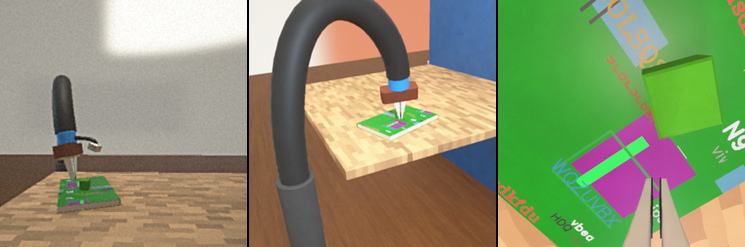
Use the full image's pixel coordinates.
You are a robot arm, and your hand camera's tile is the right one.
I need to center on the block. Shift left or right? right
